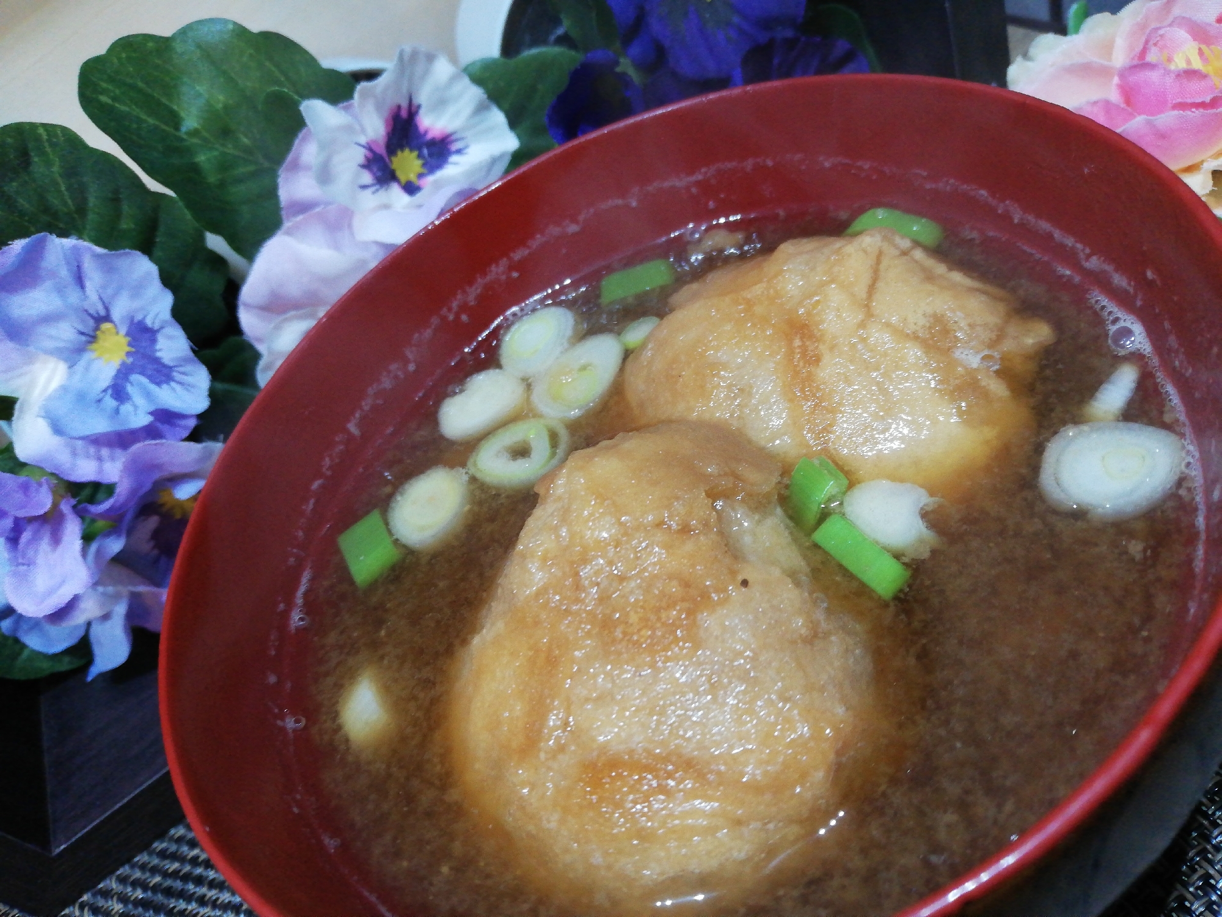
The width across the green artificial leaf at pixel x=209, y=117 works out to 1.2 inches.
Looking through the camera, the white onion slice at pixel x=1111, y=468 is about 5.3 inches away.
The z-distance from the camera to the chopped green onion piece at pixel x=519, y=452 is 6.3 inches.
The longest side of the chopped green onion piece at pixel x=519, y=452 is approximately 0.5 inches.
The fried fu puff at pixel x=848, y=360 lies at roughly 5.5 inches from the camera.
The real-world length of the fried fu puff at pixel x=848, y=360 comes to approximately 1.6 inches.
